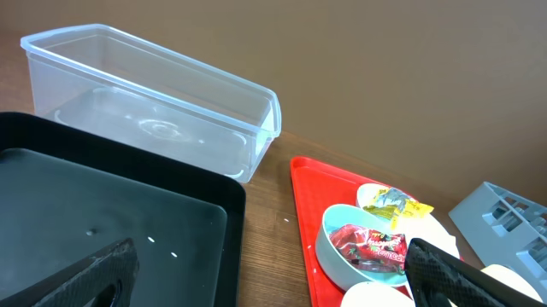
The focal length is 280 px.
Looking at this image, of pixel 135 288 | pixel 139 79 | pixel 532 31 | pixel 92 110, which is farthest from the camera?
pixel 532 31

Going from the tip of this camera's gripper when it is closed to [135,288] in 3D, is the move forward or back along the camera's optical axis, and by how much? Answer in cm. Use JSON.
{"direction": "forward", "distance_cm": 13.2}

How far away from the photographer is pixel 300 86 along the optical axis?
583 mm

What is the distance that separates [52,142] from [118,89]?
0.09 metres

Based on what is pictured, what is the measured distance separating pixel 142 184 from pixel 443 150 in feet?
2.17

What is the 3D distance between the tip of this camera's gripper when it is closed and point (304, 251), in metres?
0.26

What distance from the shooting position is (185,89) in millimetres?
492

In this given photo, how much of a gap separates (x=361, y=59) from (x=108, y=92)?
0.45m

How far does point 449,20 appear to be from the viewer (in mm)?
522

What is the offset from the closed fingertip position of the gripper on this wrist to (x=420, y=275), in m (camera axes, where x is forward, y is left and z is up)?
(-0.009, -0.047, -0.005)

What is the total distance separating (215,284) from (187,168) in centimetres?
13.1

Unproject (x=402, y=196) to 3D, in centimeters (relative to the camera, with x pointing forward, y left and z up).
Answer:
(44.3, -20.5, -6.8)

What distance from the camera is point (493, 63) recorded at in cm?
56.4

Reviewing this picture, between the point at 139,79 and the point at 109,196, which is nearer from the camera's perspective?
the point at 109,196

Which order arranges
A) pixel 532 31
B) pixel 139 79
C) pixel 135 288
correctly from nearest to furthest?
1. pixel 135 288
2. pixel 139 79
3. pixel 532 31

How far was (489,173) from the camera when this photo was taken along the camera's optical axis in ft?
2.31

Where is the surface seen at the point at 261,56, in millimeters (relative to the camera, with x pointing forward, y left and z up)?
(551, 26, 194)

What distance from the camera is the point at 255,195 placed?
39.8cm

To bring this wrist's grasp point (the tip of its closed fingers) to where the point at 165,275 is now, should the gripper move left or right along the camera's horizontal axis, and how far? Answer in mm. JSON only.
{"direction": "left", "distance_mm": 96}

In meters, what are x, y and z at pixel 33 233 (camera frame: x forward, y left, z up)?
(0.231, 0.202, -0.067)

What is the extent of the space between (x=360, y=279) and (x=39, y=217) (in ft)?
1.02

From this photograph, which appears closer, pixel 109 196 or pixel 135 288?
pixel 135 288

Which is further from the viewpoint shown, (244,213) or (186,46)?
(186,46)

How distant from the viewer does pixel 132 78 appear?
47.8 cm

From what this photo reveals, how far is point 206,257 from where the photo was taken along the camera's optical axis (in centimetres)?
27.8

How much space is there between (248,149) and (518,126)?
2.174 ft

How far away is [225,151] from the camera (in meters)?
0.37
